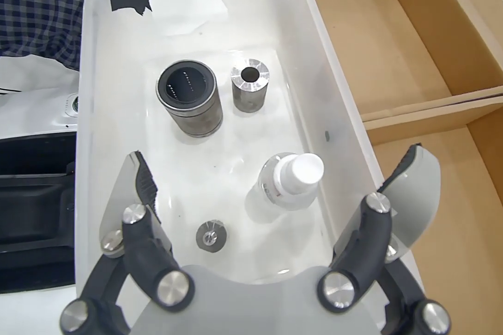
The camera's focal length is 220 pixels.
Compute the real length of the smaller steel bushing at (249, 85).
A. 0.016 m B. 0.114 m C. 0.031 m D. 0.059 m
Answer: D.
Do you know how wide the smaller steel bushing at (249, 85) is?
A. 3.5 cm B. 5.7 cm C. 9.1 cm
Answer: A.
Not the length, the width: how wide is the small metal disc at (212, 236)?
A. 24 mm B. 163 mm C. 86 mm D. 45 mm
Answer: A.
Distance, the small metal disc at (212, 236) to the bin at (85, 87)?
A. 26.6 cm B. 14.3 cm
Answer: B.
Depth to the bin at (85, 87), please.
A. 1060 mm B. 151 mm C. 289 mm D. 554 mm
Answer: B.
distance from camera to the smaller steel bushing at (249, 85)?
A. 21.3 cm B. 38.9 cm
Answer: A.
